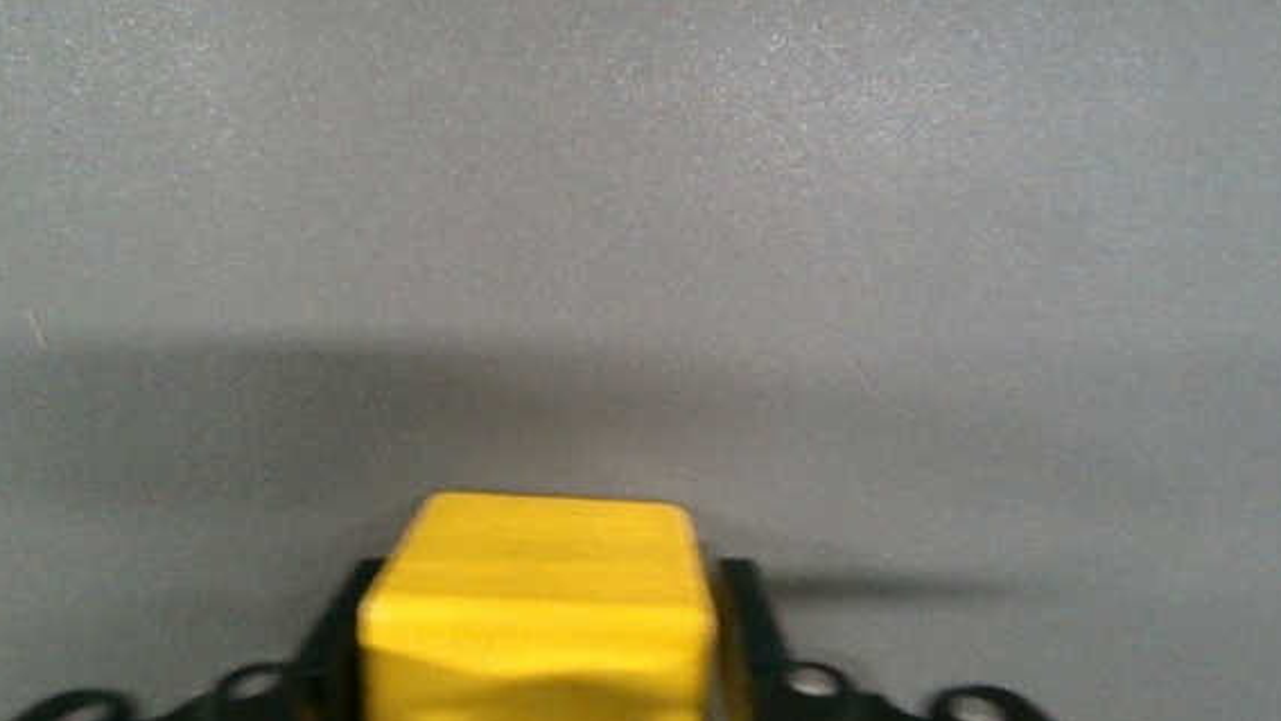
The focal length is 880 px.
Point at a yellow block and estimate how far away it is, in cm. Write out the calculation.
Pixel: (536, 629)
Opposite edges: (367, 667), (708, 667)
Apparent size = 708 - 367 = 341 px
True size ≈ 4.8 cm
Depth = focal length * true size / apparent size = 880 * 4.8 / 341 = 12.4 cm
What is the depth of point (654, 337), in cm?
17.1
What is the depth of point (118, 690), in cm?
17.5
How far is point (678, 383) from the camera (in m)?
0.172
